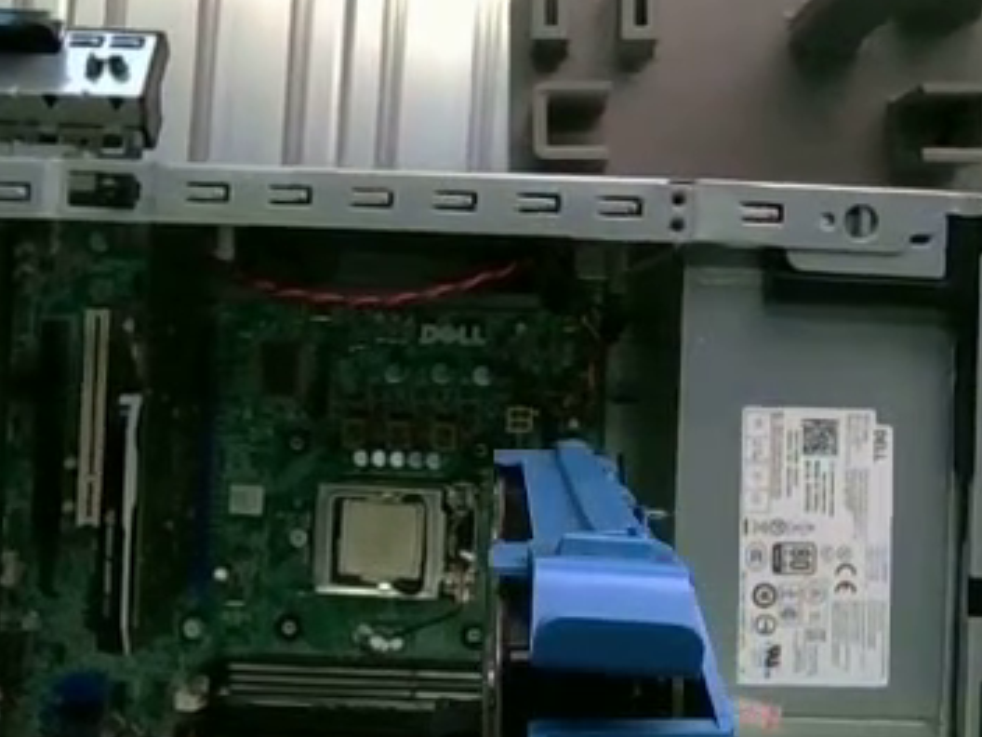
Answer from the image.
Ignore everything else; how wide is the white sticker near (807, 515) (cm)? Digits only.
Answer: 4.2
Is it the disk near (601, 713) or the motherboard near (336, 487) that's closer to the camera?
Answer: disk
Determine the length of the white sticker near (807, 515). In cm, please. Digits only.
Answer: 7.8
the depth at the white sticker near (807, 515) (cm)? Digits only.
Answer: 30.8
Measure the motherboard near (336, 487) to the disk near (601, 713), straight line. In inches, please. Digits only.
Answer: 13.2
